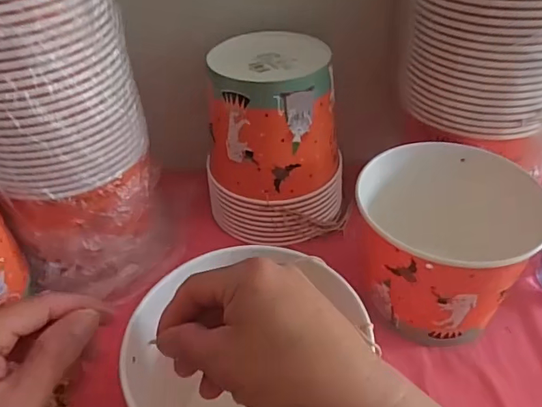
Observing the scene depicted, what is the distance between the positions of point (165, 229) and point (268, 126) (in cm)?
18.7

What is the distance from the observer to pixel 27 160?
406 millimetres

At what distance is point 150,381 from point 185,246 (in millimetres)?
174

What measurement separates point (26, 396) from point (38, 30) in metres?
0.249

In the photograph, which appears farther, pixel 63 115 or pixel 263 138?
pixel 263 138

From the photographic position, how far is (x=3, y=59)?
0.353 m

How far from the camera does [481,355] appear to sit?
44.4 cm

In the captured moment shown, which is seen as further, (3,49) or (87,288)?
(87,288)

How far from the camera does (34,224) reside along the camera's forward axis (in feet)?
1.468

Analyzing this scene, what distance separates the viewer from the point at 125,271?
1.656ft

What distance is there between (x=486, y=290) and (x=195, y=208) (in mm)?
349

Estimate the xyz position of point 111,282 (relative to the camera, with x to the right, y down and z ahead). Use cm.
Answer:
(-16.4, 8.2, 49.6)

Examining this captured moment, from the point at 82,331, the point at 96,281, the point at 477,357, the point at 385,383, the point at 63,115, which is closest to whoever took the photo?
the point at 385,383

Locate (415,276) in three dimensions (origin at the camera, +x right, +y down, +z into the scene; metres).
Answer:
(0.120, 0.060, 0.393)

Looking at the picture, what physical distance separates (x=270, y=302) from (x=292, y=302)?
12 mm

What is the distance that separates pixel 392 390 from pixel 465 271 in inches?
6.68

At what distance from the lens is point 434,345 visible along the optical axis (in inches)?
17.77

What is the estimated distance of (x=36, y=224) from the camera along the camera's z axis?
0.448 meters

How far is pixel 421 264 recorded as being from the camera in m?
0.381

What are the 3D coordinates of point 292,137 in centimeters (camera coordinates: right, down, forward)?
(2.2, -6.6, 48.4)

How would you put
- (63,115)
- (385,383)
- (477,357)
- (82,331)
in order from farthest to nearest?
1. (477,357)
2. (63,115)
3. (82,331)
4. (385,383)

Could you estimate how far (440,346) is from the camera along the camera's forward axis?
1.478 ft

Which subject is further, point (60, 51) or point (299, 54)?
point (299, 54)
